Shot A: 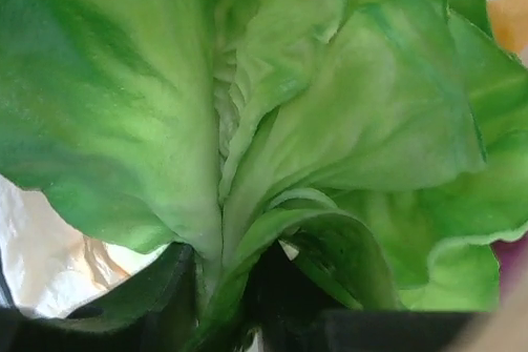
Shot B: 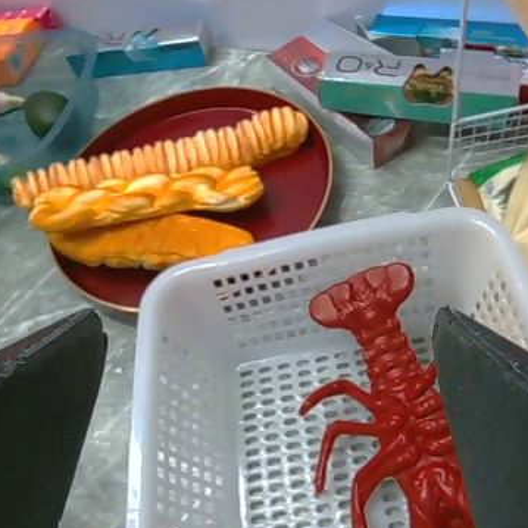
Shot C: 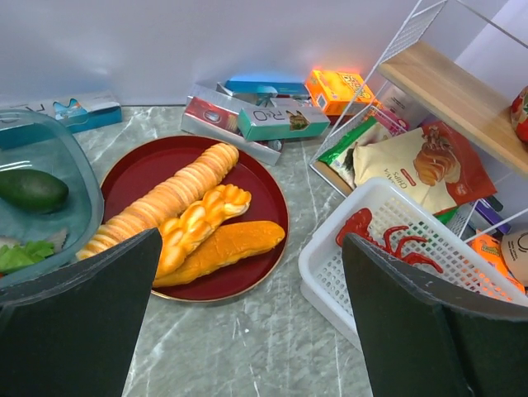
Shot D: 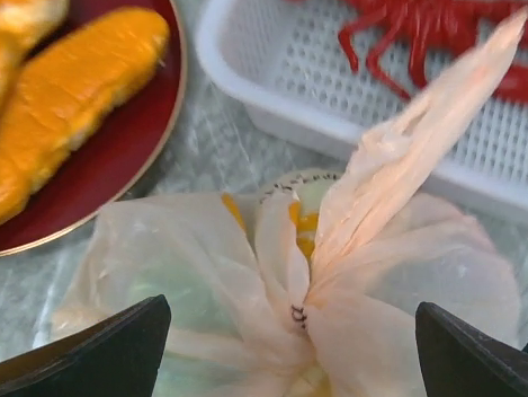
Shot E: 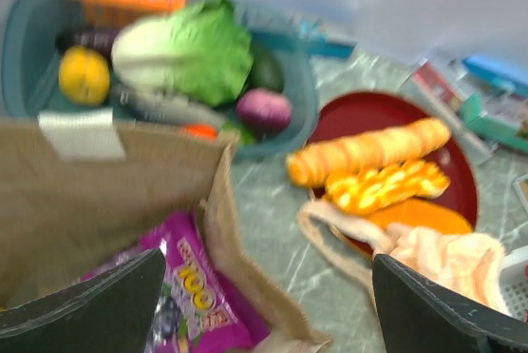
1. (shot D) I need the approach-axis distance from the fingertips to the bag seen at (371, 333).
~22 millimeters
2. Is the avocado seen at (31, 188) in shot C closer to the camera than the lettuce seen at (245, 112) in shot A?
no
